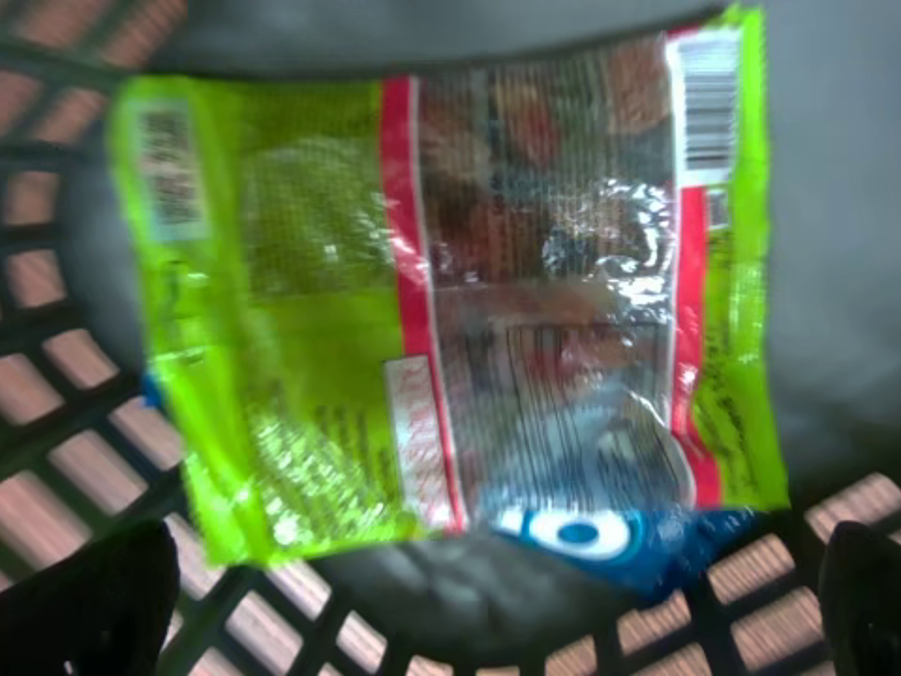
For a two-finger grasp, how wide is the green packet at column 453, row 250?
5.0 inches.
